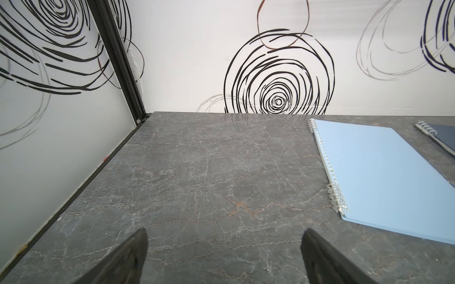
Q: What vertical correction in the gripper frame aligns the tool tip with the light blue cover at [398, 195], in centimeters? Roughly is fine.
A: Shift 9 centimeters down.
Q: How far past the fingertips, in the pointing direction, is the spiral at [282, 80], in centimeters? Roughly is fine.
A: Around 42 centimeters to go.
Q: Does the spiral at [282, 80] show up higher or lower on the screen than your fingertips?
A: In the picture, the spiral at [282, 80] appears higher than the fingertips.
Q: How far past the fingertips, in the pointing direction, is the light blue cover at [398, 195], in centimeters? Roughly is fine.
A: Around 12 centimeters to go.
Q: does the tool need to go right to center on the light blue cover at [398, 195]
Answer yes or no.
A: Yes.
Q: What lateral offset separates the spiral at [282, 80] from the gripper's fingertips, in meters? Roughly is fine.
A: 0.16 meters right.
